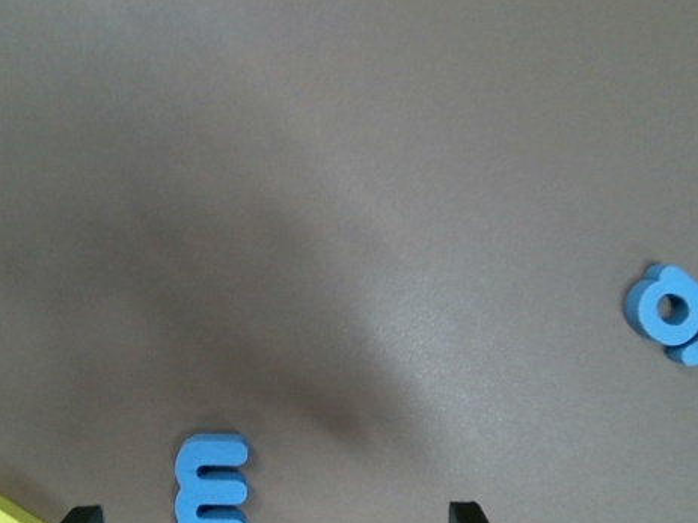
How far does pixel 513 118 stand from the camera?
0.20 metres

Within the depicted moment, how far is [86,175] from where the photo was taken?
191mm

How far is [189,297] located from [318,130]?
0.07 metres

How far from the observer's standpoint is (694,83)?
208 mm

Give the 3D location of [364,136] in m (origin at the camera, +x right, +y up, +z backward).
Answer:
(0.005, 0.041, -0.198)

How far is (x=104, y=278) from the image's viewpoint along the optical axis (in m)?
0.19

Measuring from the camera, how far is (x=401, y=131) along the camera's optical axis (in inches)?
7.85

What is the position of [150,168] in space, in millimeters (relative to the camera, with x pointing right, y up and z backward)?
(-66, 31, -192)

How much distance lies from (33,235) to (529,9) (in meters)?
0.18

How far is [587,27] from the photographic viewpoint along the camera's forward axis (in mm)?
205

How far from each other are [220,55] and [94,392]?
4.75 inches

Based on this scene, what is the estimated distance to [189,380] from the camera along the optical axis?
0.633 feet

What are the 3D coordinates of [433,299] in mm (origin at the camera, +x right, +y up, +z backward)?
(28, -13, -200)

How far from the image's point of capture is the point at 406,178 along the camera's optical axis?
0.654ft

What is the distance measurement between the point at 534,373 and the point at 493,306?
0.03 m

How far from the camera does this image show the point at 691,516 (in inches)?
8.14

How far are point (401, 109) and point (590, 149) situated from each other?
66mm

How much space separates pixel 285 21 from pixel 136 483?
0.16 m
